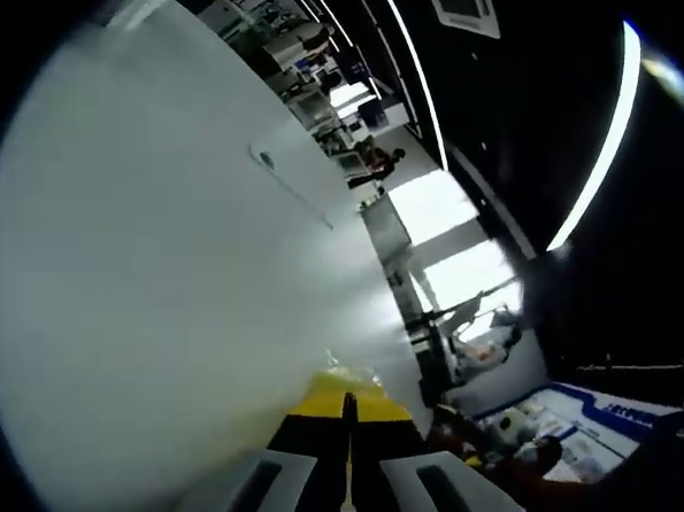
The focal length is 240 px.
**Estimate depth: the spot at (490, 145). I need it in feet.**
10.6

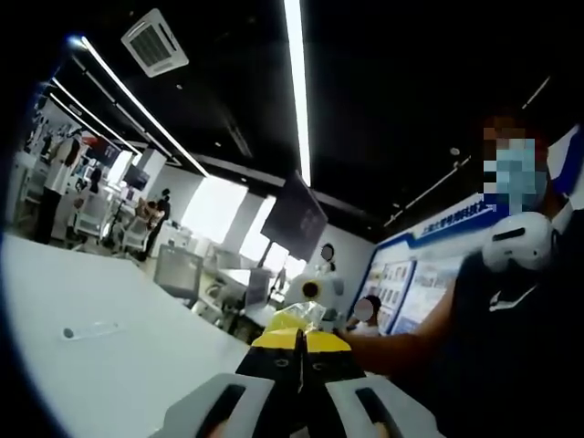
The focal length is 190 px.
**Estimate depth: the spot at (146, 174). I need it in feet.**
8.3

